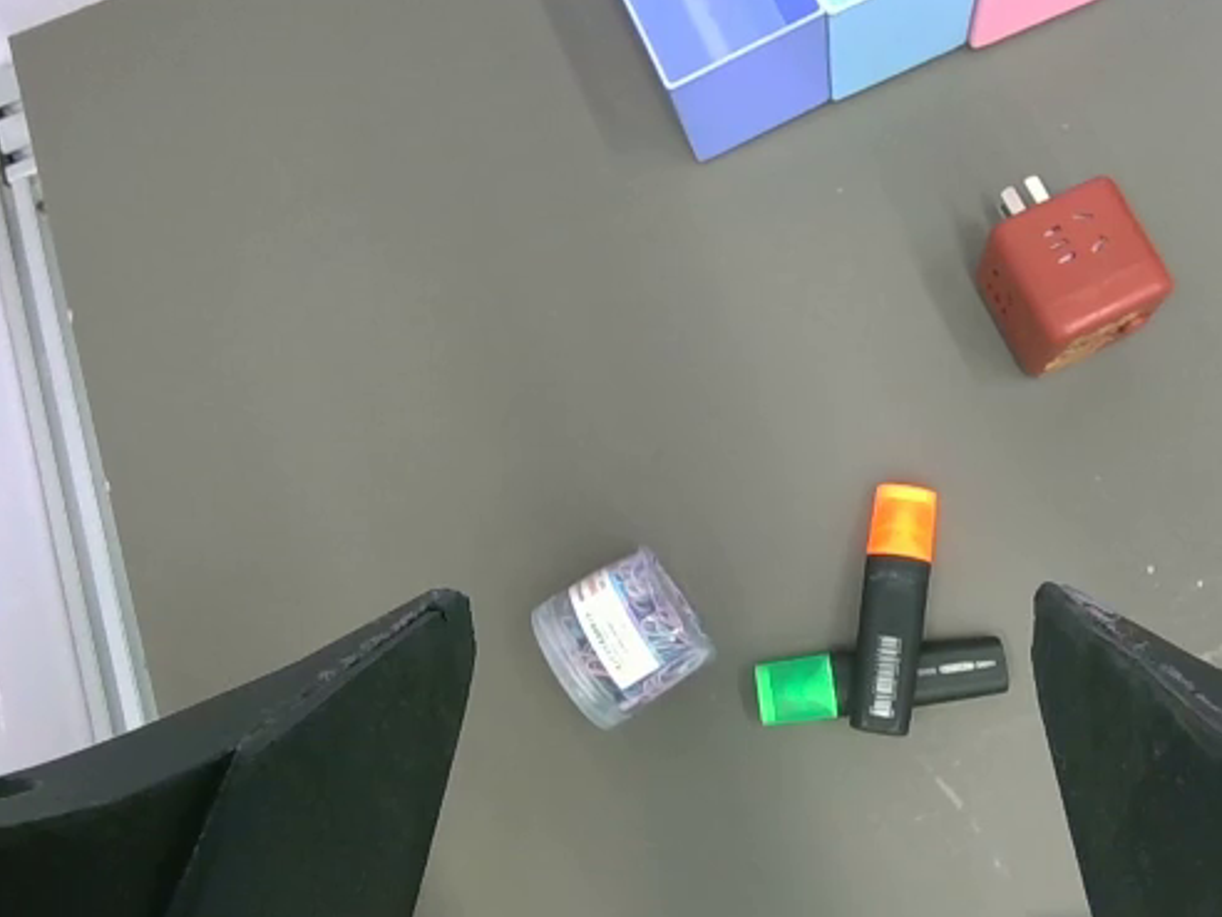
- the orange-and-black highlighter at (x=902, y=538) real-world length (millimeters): 104
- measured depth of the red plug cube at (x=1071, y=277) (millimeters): 385
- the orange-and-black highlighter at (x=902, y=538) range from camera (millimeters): 412
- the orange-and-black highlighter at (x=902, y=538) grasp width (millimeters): 26
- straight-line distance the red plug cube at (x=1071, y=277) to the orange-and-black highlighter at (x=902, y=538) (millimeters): 126
